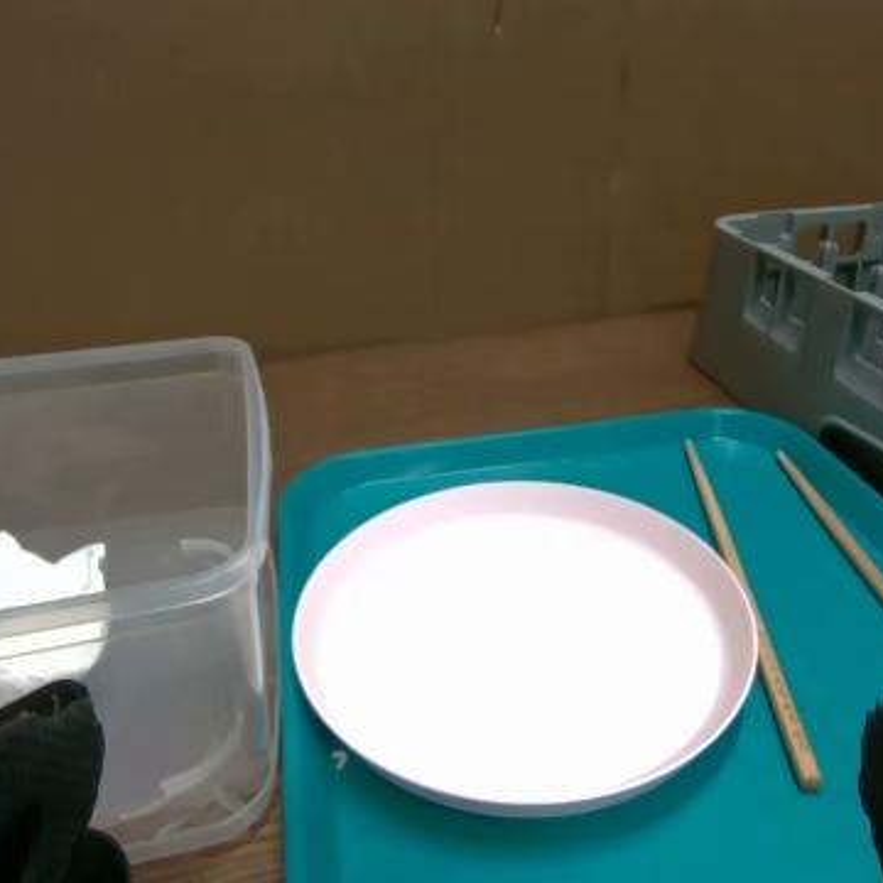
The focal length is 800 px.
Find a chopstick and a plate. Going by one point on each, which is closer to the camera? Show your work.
Chopstick: at (803, 756), depth ≈ 28.4 cm
Plate: at (523, 624), depth ≈ 34.4 cm
Compare the depths: 28.4 < 34.4
Answer: chopstick
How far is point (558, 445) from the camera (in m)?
0.469
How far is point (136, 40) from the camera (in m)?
0.483
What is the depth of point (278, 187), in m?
0.548
